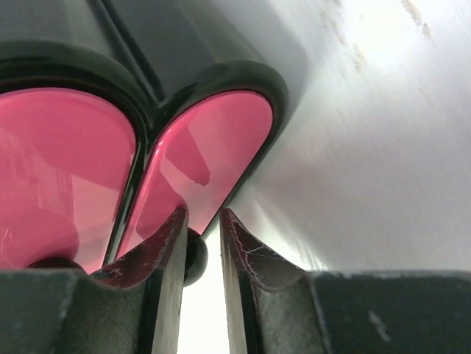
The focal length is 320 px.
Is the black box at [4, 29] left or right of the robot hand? left
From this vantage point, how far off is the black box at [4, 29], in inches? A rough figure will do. 3
